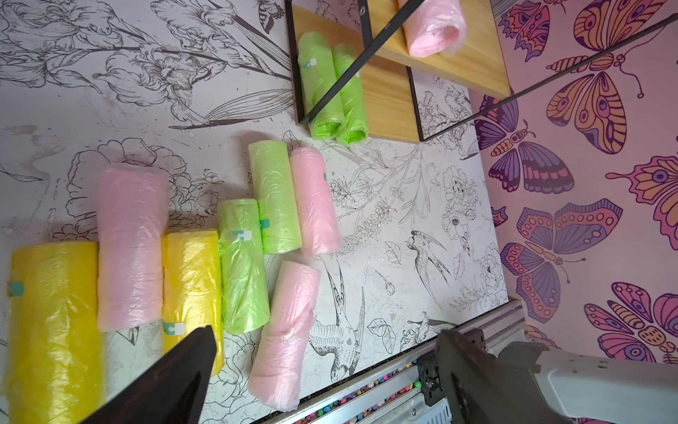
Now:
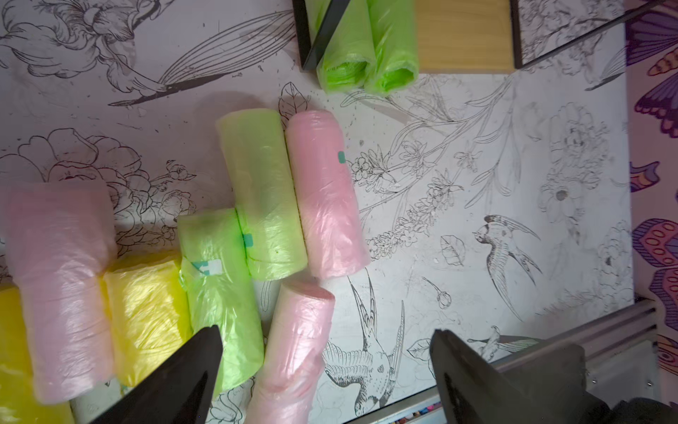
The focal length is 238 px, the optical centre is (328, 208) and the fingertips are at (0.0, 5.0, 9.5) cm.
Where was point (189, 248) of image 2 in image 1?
[231, 221]
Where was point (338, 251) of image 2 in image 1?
[324, 235]
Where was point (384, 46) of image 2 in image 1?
[349, 116]
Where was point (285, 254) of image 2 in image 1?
[291, 233]
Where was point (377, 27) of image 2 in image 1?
[346, 107]
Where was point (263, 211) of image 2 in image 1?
[277, 203]
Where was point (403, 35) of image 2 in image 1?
[360, 112]
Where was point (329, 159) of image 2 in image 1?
[318, 176]
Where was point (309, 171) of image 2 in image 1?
[306, 182]
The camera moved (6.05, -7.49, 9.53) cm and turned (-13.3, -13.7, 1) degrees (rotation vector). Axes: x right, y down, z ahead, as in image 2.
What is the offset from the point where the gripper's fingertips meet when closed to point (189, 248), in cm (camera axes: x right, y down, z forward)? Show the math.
In image 1: (231, 221)
Lens distortion: small
With the camera's turn undone = (231, 221) rotated by (13.3, 13.7, -1) degrees = (292, 167)
Parallax in x = 292 - 189 = 103 px
Pixels from centre = 292 - 328 = -36 px
Depth = (focal length × move right - pixels from centre × move ahead) / parallax = (238 × 6.05 - (-36) × 9.53) / 103 = (1439.9 - (-343.08)) / 103 = 1782.98 / 103 = 17.3 cm
Right of the camera = (x - centre x) × depth / focal length = (189 - 328) × 17.3 / 238 = -10.1 cm
Down from the camera = (y - centre y) × depth / focal length = (248 - 208) × 17.3 / 238 = 2.9 cm
Offset = (right, down, depth) - fingertips = (-10.1, 2.9, 17.3) - (0.0, 5.0, 9.5) = (-10.1, -2.1, 7.8) cm
If I closed now, would that point be between the fingertips? no
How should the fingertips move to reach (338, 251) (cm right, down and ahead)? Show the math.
In image 1: (324, 235)
Lens distortion: small
With the camera's turn undone = (324, 235) rotated by (13.3, 13.7, -1) degrees = (382, 179)
Parallax in y = 179 - 251 = -72 px
Pixels from centre = 179 - 208 = -29 px
Depth = (focal length × move down - pixels from centre × move ahead) / parallax = (238 × (-7.49) - (-29) × 9.53) / (-72) = (-1782.62 - (-276.37)) / (-72) = -1506.25 / (-72) = 20.9 cm
Right of the camera ≈ 0.9 cm
Down from the camera ≈ 3.5 cm
Offset = (right, down, depth) - fingertips = (0.9, 3.5, 20.9) - (0.0, 5.0, 9.5) = (0.9, -1.5, 11.4) cm
If I closed now, would that point be between the fingertips? no
